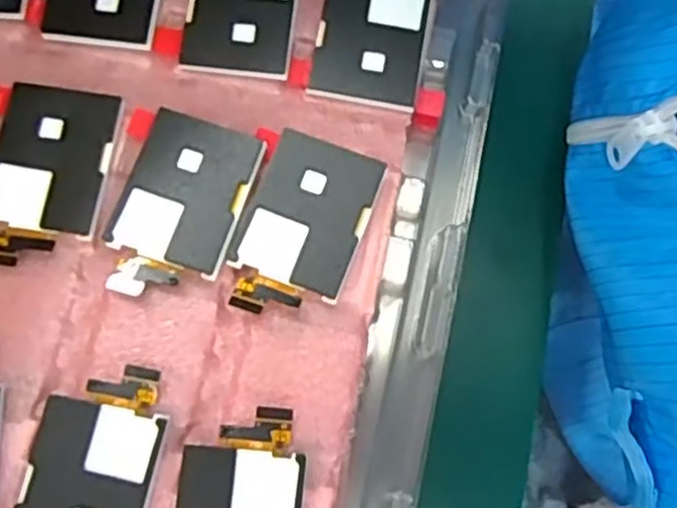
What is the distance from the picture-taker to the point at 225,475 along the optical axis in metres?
0.21

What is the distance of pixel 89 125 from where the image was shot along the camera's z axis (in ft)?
0.78

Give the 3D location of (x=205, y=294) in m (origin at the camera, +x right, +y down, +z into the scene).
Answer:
(-0.040, 0.012, 0.228)

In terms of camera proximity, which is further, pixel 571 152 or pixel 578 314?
pixel 578 314

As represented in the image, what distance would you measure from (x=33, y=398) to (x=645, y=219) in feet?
0.67

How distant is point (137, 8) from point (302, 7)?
54 mm

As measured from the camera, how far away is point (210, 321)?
0.742 feet

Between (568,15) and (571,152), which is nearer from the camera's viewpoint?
(571,152)

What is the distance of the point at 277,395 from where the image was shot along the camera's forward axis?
0.22 meters

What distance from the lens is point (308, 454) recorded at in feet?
0.71

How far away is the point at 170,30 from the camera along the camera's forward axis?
0.25 metres

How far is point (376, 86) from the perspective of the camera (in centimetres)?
24.6

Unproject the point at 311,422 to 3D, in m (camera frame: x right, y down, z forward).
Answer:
(-0.008, 0.049, 0.217)

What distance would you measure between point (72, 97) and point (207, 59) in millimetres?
44

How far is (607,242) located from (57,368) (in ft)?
0.60

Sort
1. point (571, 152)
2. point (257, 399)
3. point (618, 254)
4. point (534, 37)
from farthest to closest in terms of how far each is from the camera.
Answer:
point (534, 37) > point (571, 152) > point (618, 254) > point (257, 399)

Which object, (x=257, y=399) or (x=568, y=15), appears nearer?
(x=257, y=399)

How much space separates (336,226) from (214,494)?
0.281 feet

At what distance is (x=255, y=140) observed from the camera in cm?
23.8

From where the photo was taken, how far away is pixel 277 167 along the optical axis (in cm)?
23.5

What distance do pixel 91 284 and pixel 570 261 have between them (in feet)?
0.80

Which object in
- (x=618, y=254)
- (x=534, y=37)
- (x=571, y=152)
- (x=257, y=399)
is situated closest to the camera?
(x=257, y=399)

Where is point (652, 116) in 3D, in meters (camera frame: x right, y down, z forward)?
(0.097, -0.042, 0.236)
